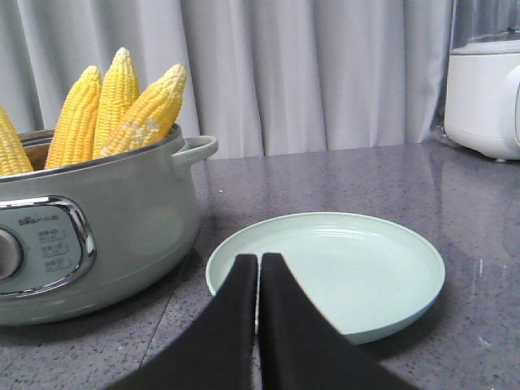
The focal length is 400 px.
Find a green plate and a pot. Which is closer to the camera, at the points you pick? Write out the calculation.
Green plate: at (350, 260), depth ≈ 38.1 cm
Pot: at (121, 235), depth ≈ 32.4 cm
Compare the depths: 32.4 < 38.1
Closer: pot
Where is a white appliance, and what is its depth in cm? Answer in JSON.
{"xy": [487, 89], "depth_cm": 60.9}
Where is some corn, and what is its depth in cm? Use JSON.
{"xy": [146, 110], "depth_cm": 39.6}
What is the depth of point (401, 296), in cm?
31.8
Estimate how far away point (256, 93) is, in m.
0.80
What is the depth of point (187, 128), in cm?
81.5
